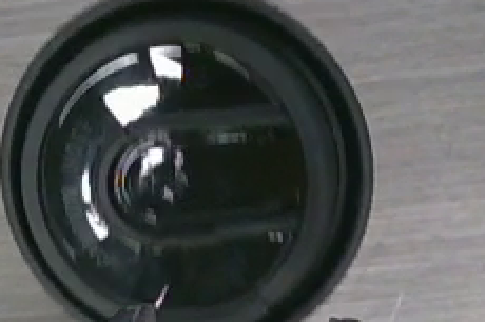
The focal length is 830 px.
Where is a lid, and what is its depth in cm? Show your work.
Position in the image: (186, 158)
Opposite edges: (3, 168), (370, 168)
Apparent size = 370 - 3 = 367 px
True size ≈ 8.5 cm
Distance from the camera = focal length · true size / apparent size = 830 · 8.5 / 367 = 19.2 cm
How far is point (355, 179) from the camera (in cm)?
18.9
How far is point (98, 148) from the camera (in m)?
0.18
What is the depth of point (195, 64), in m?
0.18
